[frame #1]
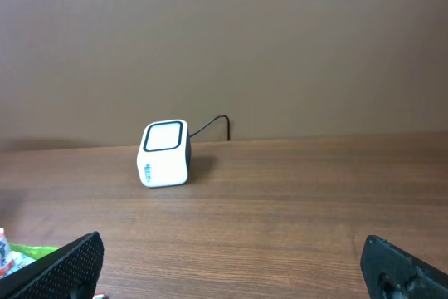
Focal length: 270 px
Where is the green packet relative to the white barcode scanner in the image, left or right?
Left.
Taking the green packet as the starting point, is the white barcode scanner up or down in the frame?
Up.
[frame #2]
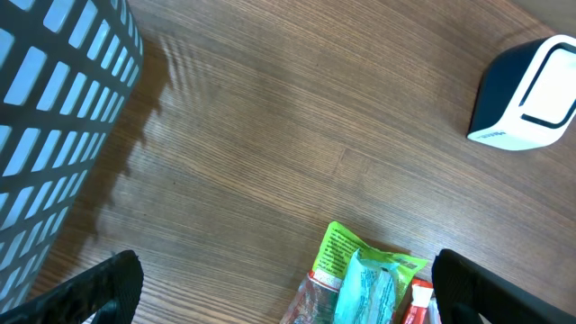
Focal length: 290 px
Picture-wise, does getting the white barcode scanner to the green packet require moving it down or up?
Down.
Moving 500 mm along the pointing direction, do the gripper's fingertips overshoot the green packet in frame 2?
Yes.
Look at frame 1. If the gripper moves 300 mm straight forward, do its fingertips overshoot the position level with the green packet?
Yes.
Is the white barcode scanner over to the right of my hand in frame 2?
Yes.
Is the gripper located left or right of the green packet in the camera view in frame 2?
Left.
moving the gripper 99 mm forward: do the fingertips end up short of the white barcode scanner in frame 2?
Yes.
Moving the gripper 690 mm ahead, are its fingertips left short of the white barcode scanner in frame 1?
No.
